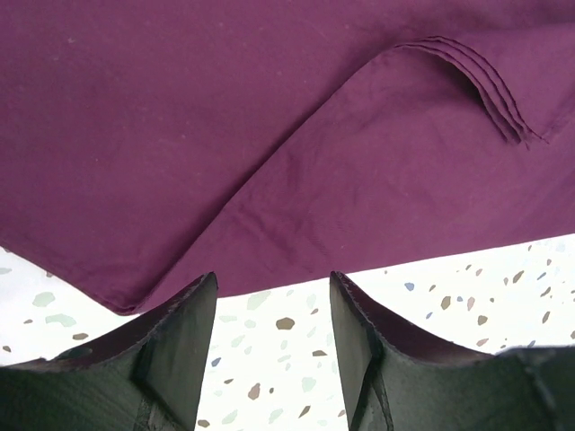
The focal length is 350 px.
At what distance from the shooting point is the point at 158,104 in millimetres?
226

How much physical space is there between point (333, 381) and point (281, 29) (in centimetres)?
34.0

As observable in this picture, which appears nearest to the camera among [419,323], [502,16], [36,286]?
[36,286]

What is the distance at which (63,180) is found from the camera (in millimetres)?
223

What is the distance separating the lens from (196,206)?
0.258m

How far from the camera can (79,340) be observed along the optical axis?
263mm

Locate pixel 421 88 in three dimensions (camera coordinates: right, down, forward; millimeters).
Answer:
(104, -105, 281)

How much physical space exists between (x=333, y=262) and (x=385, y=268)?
63mm

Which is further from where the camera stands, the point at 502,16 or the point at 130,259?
the point at 502,16

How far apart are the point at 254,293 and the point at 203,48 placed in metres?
0.193

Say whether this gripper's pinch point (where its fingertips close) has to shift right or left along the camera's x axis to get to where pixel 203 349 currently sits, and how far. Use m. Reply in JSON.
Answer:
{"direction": "left", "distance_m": 0.023}

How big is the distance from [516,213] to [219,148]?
32.8cm

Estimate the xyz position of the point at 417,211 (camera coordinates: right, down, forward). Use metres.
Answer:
(0.117, -0.007, 0.331)

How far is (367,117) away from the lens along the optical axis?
0.278 m

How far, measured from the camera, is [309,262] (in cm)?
31.0

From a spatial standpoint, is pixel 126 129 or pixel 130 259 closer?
pixel 126 129

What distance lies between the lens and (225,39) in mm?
226

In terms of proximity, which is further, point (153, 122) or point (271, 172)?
point (271, 172)

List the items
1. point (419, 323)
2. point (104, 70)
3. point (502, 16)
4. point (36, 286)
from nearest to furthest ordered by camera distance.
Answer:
point (104, 70)
point (36, 286)
point (502, 16)
point (419, 323)

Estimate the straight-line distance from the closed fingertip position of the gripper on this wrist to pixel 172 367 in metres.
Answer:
0.065

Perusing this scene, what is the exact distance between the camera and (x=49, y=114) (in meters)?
0.209

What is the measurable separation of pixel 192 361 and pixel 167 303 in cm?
2.0

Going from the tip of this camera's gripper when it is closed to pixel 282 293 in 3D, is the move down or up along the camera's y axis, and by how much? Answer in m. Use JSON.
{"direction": "down", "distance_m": 0.042}

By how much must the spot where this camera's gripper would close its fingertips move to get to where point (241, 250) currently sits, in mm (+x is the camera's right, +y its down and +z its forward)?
(-34, 2, 134)

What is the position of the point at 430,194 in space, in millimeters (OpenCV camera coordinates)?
(128, -22, 325)

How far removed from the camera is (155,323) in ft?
0.298

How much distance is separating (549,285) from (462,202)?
238 millimetres
